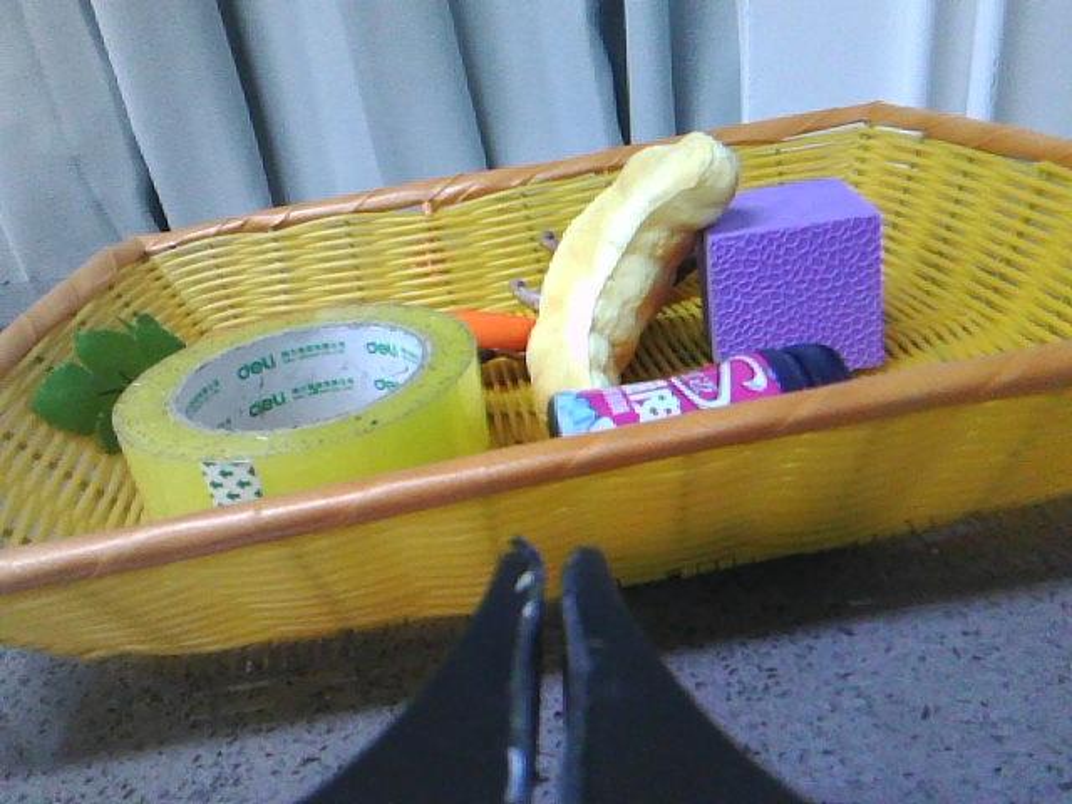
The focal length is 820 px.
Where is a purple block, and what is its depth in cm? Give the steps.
Position in the image: (791, 267)
Edges: (704, 276), (882, 273)
Size in pixels = √((882 − 704)² + (276 − 273)²) = 178 px
Actual size ≈ 6.2 cm
Depth = focal length × actual size / size in pixels = 820 × 6.2 / 178 = 28.6 cm
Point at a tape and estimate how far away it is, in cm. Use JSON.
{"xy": [292, 402], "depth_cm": 29.8}
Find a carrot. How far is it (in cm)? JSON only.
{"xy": [499, 330], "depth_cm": 34.3}
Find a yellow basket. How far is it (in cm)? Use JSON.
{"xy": [950, 434], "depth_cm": 18.5}
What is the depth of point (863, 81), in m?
0.590
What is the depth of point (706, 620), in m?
0.217
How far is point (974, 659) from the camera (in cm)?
19.4
